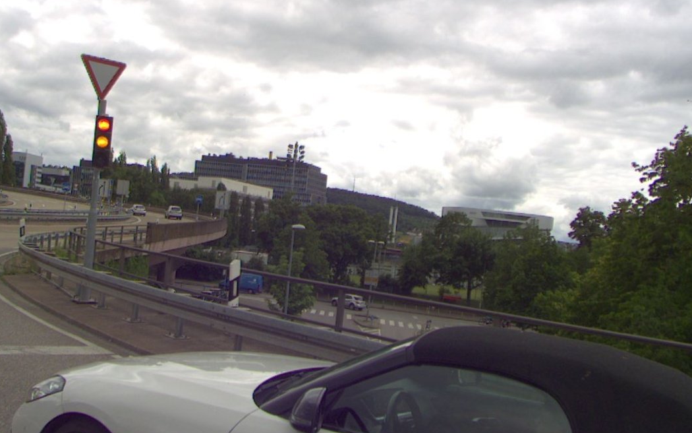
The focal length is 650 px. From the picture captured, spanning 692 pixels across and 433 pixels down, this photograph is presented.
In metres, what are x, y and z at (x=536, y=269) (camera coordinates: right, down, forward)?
(15.07, 4.16, 54.26)

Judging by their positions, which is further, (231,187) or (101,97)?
(231,187)

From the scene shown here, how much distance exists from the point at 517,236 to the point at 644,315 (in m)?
50.6

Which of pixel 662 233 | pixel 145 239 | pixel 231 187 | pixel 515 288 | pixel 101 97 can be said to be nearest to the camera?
pixel 101 97

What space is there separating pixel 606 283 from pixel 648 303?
20.1 feet

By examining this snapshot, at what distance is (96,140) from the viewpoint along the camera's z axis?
1106 centimetres

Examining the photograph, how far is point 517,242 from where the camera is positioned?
63.0 metres

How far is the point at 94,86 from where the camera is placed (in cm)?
1151

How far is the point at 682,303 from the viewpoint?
59.1 feet

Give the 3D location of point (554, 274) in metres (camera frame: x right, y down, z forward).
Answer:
(16.02, 4.40, 52.71)

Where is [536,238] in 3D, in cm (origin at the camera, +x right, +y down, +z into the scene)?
(1779, 210, 6424)

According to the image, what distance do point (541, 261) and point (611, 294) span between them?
29911 mm

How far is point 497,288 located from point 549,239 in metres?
5.62

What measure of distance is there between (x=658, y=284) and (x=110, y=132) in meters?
16.5

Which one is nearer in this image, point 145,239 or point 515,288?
point 145,239

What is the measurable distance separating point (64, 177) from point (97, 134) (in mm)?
42704

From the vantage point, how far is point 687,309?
699 inches

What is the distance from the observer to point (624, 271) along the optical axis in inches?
944

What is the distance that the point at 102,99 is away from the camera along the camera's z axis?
1155 centimetres

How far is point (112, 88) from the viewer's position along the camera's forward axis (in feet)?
38.0

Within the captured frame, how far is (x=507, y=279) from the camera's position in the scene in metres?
61.7

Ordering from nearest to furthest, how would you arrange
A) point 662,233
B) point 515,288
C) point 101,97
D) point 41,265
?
point 101,97, point 41,265, point 662,233, point 515,288
